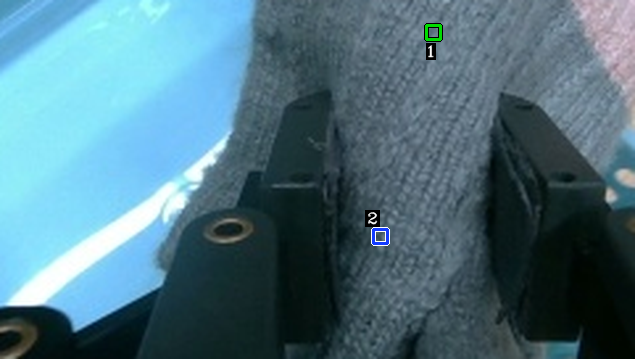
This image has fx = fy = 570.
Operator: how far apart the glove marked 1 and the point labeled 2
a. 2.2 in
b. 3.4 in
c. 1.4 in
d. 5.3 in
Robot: c.
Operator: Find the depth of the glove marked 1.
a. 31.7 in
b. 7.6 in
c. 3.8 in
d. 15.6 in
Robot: c.
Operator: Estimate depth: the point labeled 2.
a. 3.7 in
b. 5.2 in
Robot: a.
